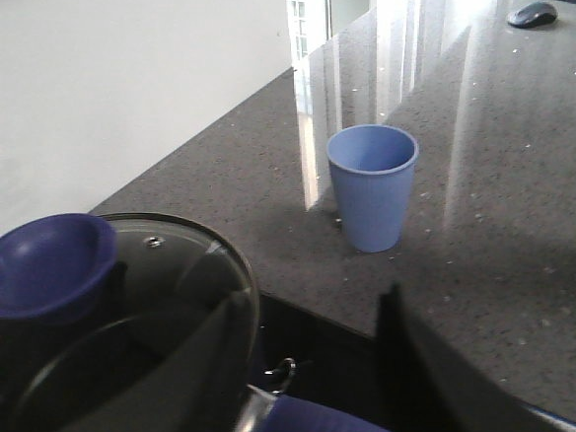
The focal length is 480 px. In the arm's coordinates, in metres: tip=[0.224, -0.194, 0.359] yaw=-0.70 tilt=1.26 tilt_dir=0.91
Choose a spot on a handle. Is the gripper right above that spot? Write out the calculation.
Handle: pixel (321, 429)
Going straight down, the gripper lands: below the picture
Error right in the picture ≈ -0.004 m
Error up in the picture ≈ 0.023 m
Picture right, in the arm's axes = (cos(yaw), sin(yaw)) = (cos(-0.70), sin(-0.70)) = (0.765, -0.644)
Picture up, in the arm's axes = (-sin(yaw), cos(yaw)) = (0.644, 0.765)
Move = error right × picture right + error up × picture up = -0.004 × (0.765, -0.644) + 0.023 × (0.644, 0.765) = (0.012, 0.020) m
Target = tip + move = (0.224, -0.194) + (0.012, 0.020) = (0.236, -0.174) m
Length of the move = √(0.012² + 0.020²) = 0.023 m
Lined up (within 0.02 m)? 0.023 ≥ 0.02, so no
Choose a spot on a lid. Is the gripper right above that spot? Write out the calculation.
Lid: pixel (179, 288)
Going straight down, the gripper lands: below the picture
Error right in the picture ≈ -0.080 m
Error up in the picture ≈ 0.103 m
Picture right, in the arm's axes = (cos(yaw), sin(yaw)) = (cos(-0.70), sin(-0.70)) = (0.765, -0.644)
Picture up, in the arm's axes = (-sin(yaw), cos(yaw)) = (0.644, 0.765)
Move = error right × picture right + error up × picture up = -0.080 × (0.765, -0.644) + 0.103 × (0.644, 0.765) = (0.005, 0.130) m
Target = tip + move = (0.224, -0.194) + (0.005, 0.130) = (0.229, -0.064) m
Length of the move = √(0.005² + 0.130²) = 0.130 m
Lined up (within 0.02 m)? 0.130 ≥ 0.02, so no
